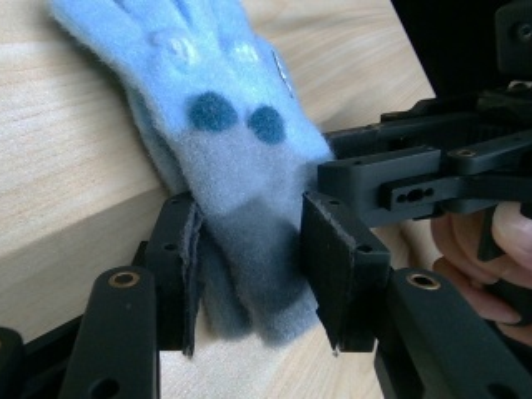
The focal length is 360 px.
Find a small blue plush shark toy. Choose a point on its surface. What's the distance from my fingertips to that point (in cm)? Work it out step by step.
Where the fingertips would meet: at (250, 223), depth: about 11.4 cm
Small blue plush shark toy: at (238, 147), depth: about 8.9 cm
Forward = object depth - fingertip depth = 8.9 - 11.4 = -2.5 cm
Right of the fingertips: about -0.5 cm
Down from the fingertips: about -2.0 cm
Straight-line distance = sqrt(forward^2 + right^2 + down^2) = sqrt((-2.5)^2 + (-0.5)^2 + (-2.0)^2) = 3.2 cm
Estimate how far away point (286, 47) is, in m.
0.186
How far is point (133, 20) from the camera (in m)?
0.090
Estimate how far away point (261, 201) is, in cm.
9.2
